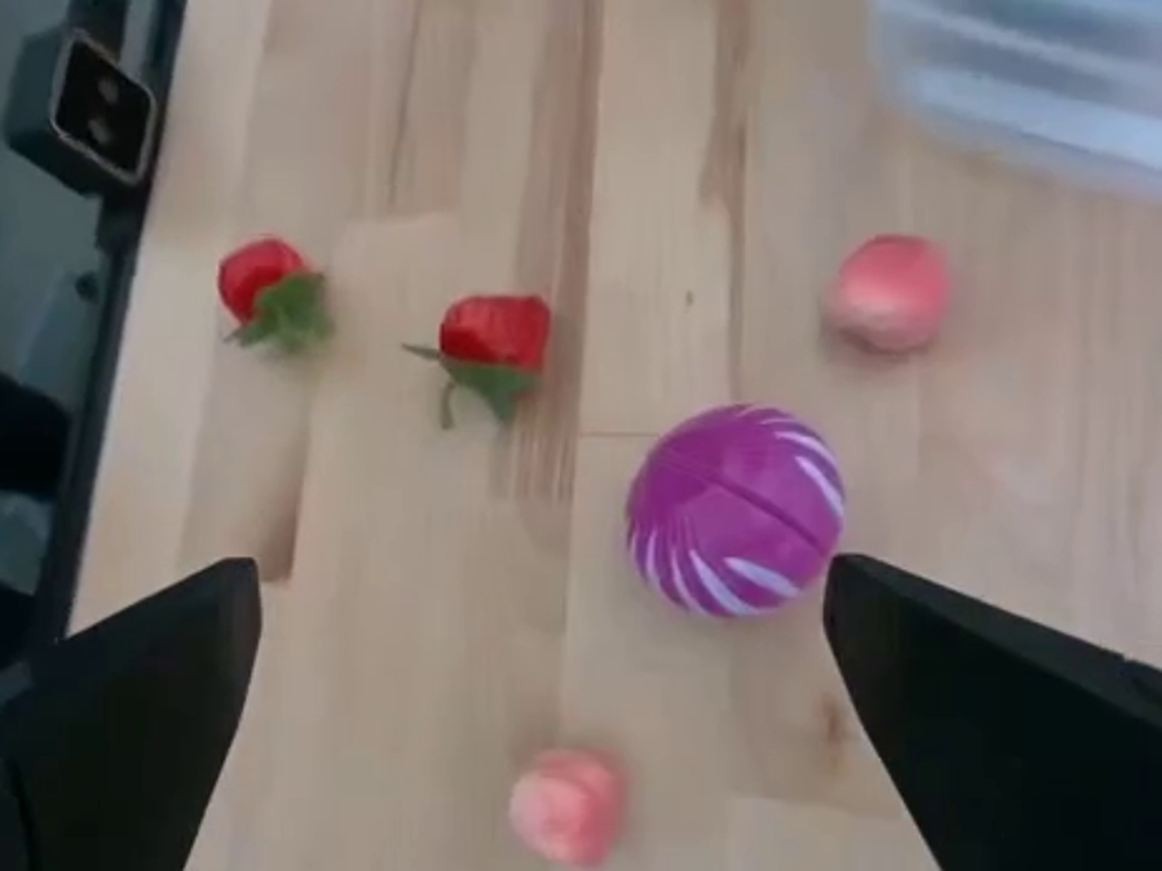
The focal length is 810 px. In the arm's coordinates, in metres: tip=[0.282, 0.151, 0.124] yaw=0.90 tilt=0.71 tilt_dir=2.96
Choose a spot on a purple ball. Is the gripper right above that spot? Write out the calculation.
Purple ball: pixel (736, 508)
Spot straight below the gripper: (673, 628)
Error right in the picture ≈ 0.021 m
Error up in the picture ≈ 0.025 m
Picture right, in the arm's axes = (cos(yaw), sin(yaw)) = (cos(0.90), sin(0.90)) = (0.622, 0.783)
Picture up, in the arm's axes = (-sin(yaw), cos(yaw)) = (-0.783, 0.622)
Move = error right * picture right + error up * picture up = 0.021 * (0.622, 0.783) + 0.025 * (-0.783, 0.622) = (-0.007, 0.032) m
New position = tip + move = (0.282, 0.151) + (-0.007, 0.032) = (0.275, 0.183) m
Distance to move = sqrt((-0.007)^2 + 0.032^2) = 0.033 m
Lined up (within 0.02 m)? 0.033 >= 0.02, so no
